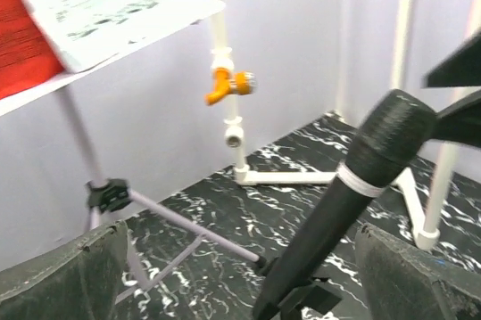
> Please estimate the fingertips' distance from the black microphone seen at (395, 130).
around 147 millimetres
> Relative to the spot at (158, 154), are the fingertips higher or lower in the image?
lower
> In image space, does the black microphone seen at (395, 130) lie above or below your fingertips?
above
